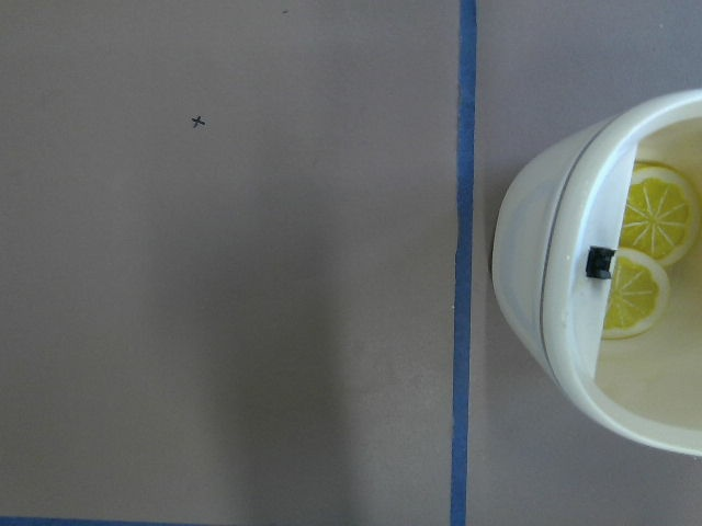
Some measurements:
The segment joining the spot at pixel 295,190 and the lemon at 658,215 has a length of 22.0 cm.
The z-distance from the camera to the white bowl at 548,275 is 18.9 cm.
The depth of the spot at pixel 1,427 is 35.2 cm.
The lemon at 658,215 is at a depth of 30.2 cm.
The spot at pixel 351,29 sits 30.8 cm from the camera.
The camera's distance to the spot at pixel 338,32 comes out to 30.9 cm.
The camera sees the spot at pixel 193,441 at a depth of 34.5 cm.
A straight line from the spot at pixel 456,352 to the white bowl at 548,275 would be 15.0 cm long.
